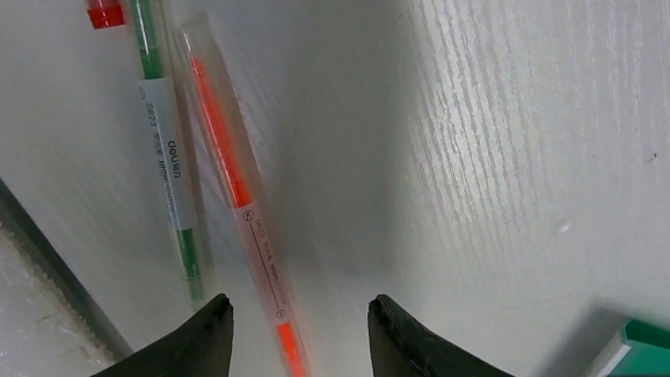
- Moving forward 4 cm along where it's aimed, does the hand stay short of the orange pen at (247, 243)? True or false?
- false
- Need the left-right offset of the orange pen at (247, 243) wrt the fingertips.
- With respect to the gripper tips, the lateral displacement of the orange pen at (247, 243) is 1.8 cm left.
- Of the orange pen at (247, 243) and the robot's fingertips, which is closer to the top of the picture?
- The orange pen at (247, 243) is closer to the top edge than the robot's fingertips.
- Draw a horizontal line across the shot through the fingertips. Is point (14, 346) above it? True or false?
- False.
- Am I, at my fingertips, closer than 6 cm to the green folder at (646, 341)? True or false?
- false
